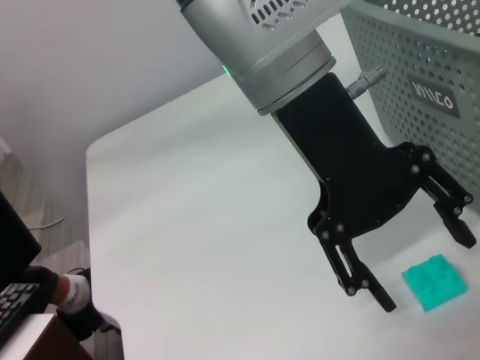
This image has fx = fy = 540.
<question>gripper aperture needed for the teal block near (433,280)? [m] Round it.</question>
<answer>0.03</answer>
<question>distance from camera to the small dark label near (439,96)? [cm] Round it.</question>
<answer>36</answer>
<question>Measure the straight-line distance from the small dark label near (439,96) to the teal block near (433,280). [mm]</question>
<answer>123</answer>
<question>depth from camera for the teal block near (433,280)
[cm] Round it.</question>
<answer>36</answer>
